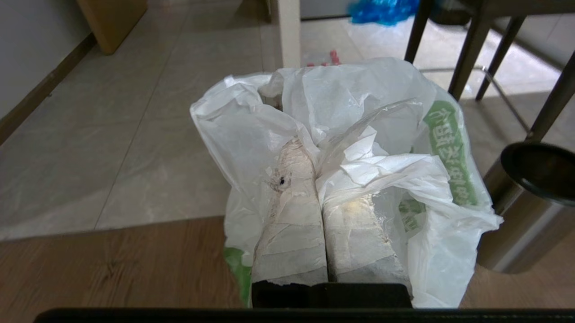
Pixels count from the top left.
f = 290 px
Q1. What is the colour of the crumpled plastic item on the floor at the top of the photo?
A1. The crumpled plastic item is bright blue.

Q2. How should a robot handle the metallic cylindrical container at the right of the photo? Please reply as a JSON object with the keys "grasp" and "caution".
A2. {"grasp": "Grip the rim firmly from above and keep the container upright.", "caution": "Avoid striking the nearby dark furniture legs, and do not tip the container, as its contents are not visible."}

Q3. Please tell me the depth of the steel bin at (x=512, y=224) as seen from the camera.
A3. 70 centimetres.

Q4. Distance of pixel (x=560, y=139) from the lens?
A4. 119 centimetres.

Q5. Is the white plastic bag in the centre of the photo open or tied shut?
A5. The white plastic bag is open at the top.

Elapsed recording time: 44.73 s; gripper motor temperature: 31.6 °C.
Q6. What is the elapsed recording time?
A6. 44.73 s

